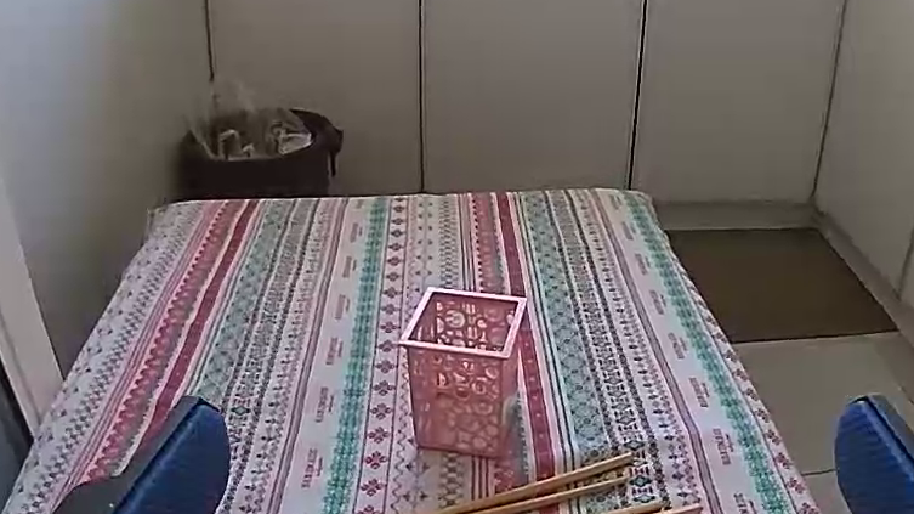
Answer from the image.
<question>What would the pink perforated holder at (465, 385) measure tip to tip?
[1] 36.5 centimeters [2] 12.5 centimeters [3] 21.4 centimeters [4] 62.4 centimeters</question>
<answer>[2]</answer>
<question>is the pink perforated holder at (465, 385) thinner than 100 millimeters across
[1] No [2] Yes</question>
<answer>[2]</answer>
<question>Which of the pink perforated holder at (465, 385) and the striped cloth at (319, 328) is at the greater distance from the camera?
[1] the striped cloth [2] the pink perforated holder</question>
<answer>[1]</answer>
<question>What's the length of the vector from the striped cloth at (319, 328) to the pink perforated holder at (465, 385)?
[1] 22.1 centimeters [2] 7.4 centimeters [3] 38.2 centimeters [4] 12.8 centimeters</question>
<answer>[1]</answer>
